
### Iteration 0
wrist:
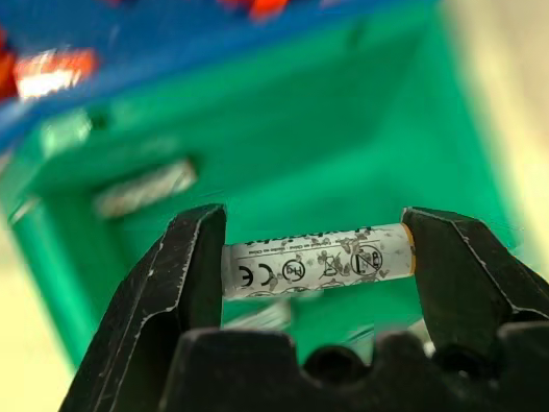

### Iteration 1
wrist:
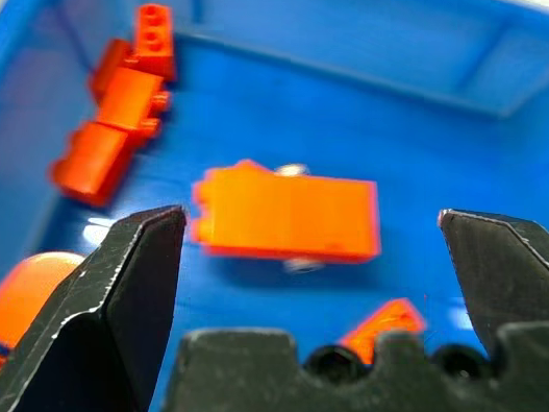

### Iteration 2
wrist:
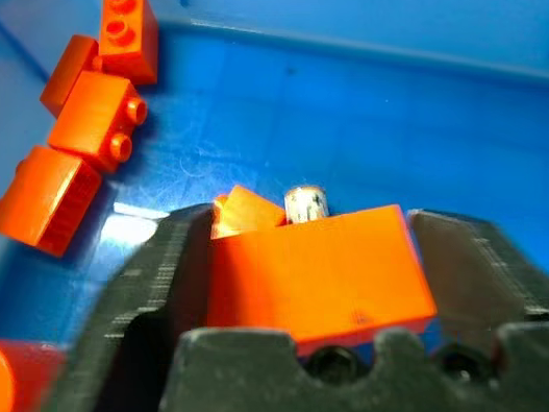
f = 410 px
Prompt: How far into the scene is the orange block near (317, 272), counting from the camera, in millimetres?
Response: 96 millimeters

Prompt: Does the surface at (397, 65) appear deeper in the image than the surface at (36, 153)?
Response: yes

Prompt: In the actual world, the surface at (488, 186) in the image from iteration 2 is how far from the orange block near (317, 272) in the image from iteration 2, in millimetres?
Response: 82 millimeters

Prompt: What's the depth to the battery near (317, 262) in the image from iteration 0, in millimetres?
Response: 102 millimeters

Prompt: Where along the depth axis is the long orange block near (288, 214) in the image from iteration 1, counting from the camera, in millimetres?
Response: 153 millimeters

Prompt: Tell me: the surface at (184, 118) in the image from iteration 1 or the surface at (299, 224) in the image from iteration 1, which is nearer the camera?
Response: the surface at (299, 224) in the image from iteration 1

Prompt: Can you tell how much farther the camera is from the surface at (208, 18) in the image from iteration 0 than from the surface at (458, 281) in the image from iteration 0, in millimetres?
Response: 114 millimeters

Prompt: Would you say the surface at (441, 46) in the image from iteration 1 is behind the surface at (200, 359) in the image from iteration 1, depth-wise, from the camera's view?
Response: yes

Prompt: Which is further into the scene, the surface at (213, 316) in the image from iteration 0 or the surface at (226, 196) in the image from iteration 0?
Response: the surface at (226, 196) in the image from iteration 0

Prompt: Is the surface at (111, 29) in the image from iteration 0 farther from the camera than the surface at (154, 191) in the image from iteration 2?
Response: yes

